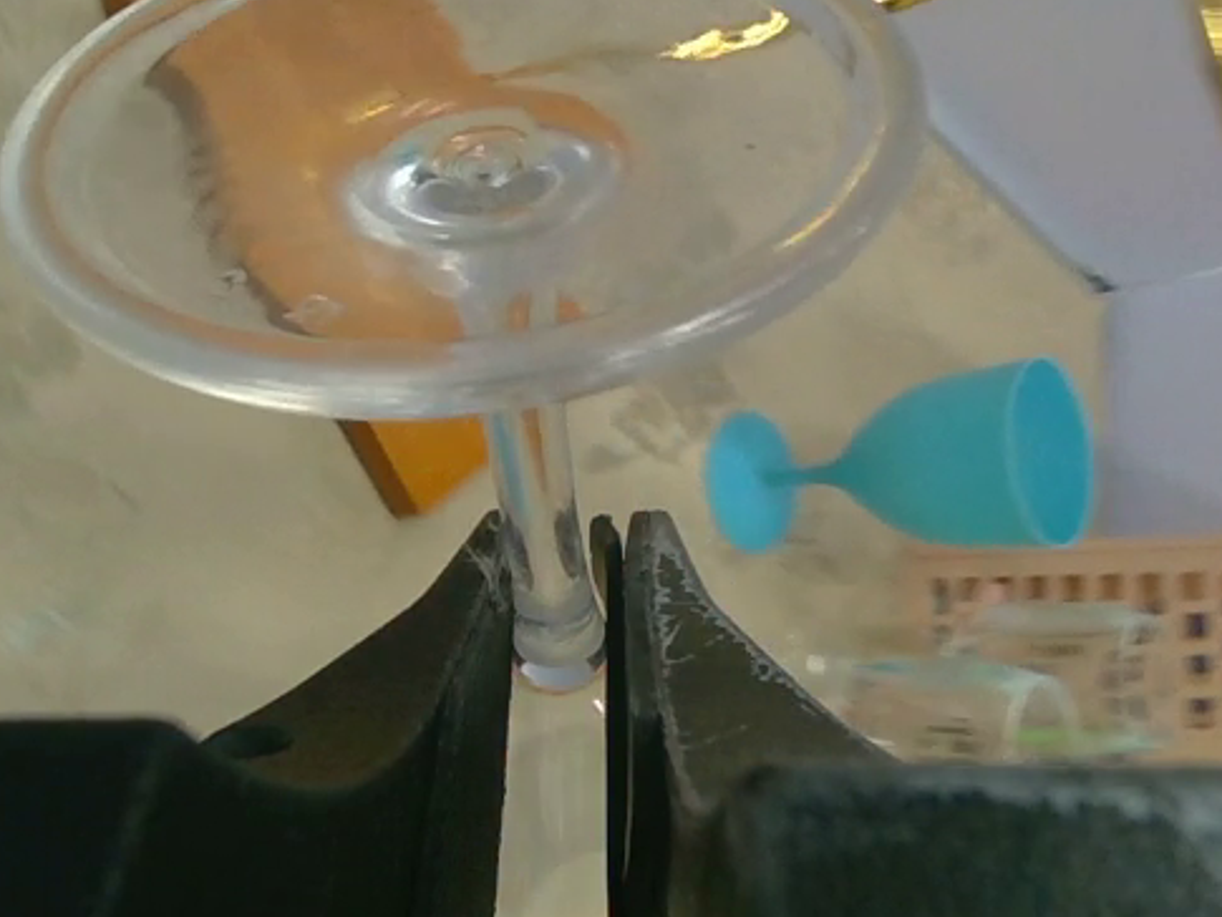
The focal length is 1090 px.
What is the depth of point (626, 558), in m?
0.124
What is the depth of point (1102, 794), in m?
0.034
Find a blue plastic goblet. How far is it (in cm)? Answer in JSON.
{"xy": [936, 457], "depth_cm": 45.9}
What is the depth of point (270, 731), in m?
0.079
